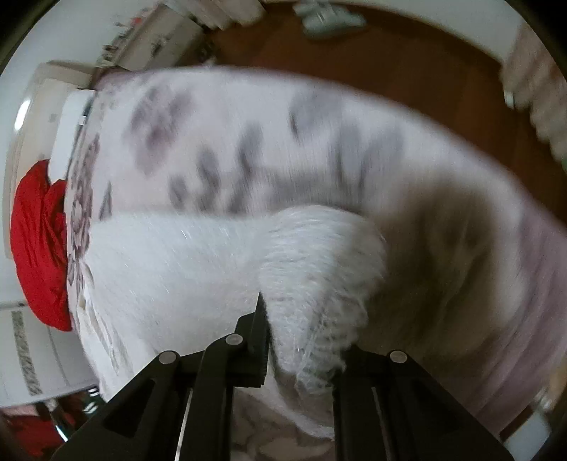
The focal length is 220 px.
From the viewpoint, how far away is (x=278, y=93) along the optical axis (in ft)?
0.478

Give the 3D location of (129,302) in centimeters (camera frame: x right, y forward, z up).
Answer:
(-17.7, 19.7, -7.1)

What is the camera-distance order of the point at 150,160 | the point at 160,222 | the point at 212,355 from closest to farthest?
the point at 212,355, the point at 160,222, the point at 150,160

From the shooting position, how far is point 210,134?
17.2 cm

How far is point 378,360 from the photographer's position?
68 millimetres

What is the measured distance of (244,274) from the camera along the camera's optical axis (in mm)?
129

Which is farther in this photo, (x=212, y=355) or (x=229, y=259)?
(x=229, y=259)

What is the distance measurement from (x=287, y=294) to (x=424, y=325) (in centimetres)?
7.5

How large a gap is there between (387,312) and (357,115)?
11.9 centimetres

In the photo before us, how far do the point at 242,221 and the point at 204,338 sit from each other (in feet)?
0.295

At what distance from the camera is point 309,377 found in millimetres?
70

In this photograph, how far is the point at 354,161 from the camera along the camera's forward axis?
118 mm

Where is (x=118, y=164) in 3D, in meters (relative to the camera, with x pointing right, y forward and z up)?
(-0.293, 0.285, 0.135)

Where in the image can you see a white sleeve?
[319, 269]

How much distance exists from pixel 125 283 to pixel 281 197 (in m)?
0.206

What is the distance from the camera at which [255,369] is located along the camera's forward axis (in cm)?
6.8

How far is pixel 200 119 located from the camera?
0.597ft

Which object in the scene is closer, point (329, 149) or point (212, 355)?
point (212, 355)
